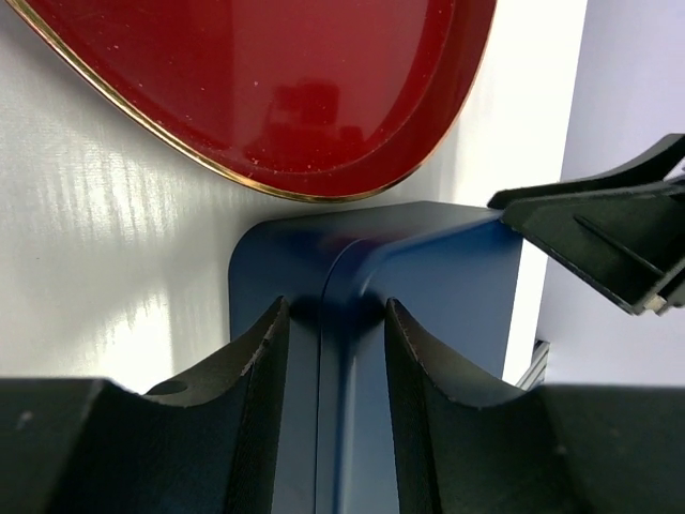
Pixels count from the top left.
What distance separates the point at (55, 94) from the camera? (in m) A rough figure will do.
0.11 m.
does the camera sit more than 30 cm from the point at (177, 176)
No.
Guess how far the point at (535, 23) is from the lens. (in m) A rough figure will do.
0.37 m.
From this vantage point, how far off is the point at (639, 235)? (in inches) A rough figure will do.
8 in.
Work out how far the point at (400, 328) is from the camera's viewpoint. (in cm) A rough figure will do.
11 cm.
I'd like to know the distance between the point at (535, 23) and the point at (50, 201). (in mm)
412 mm.
